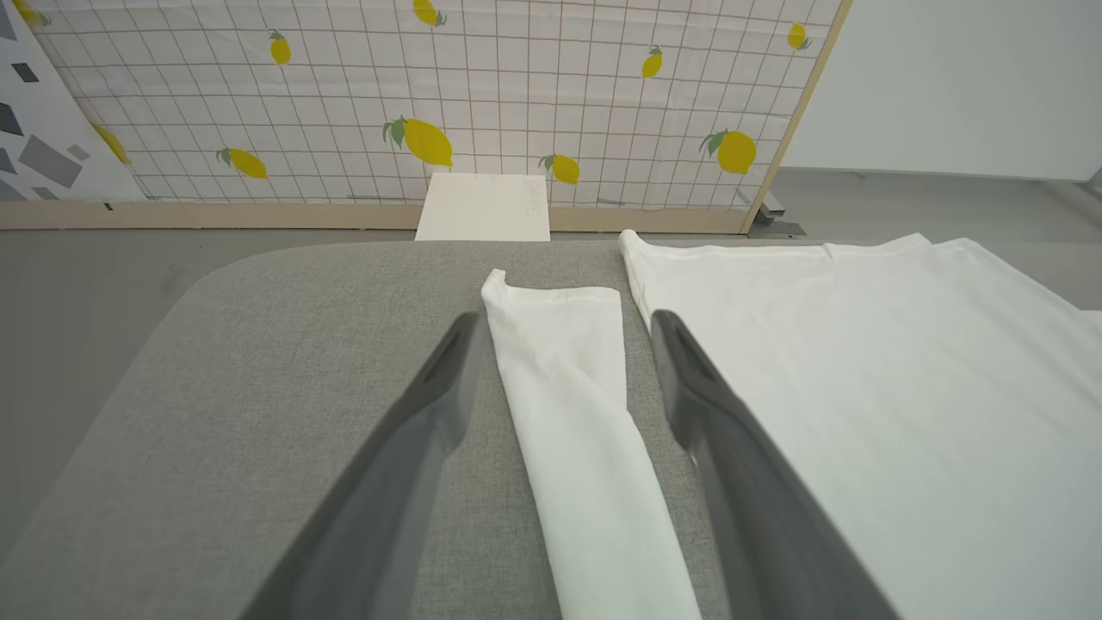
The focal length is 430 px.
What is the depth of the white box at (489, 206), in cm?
76.6
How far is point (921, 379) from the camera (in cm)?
27.6
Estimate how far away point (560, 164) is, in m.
0.83
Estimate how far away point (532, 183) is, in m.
0.82
